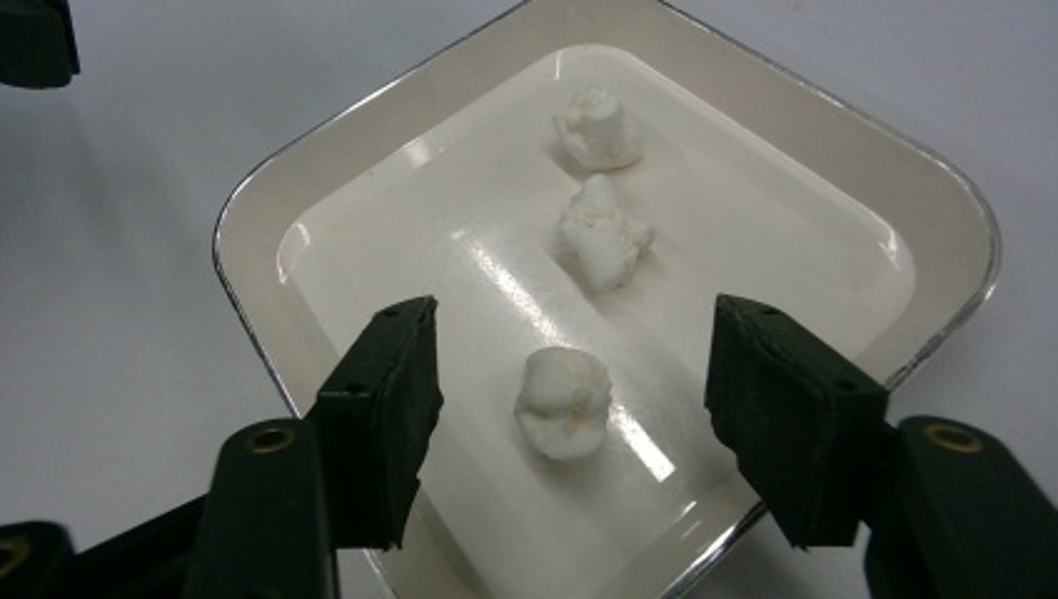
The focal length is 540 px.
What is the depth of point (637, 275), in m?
0.140
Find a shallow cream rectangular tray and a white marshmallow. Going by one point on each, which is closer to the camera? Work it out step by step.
Shallow cream rectangular tray: pixel (814, 218), depth ≈ 14.0 cm
White marshmallow: pixel (562, 398), depth ≈ 10.6 cm
Depths: 10.6 < 14.0
Closer: white marshmallow
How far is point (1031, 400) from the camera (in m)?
0.114
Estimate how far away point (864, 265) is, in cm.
13.1
